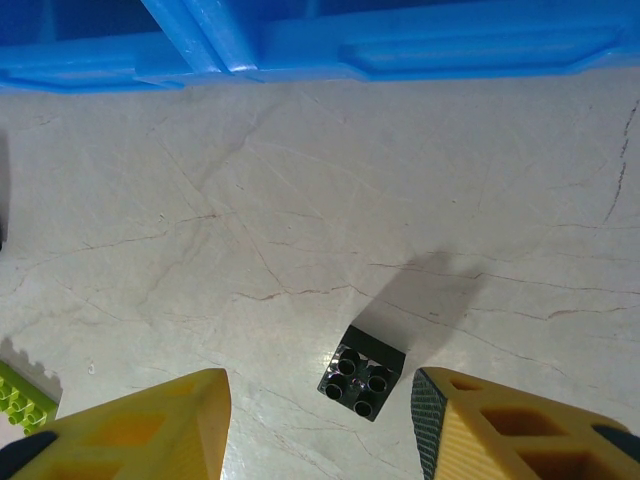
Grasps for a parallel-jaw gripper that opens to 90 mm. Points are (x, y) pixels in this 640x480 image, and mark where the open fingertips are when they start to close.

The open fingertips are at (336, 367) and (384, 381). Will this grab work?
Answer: No

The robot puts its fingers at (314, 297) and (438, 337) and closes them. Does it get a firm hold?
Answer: No

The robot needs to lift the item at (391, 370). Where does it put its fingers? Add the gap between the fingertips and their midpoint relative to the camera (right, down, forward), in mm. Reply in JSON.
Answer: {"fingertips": [[316, 342], [411, 394]], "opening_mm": 54, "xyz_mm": [24, 64, 201]}

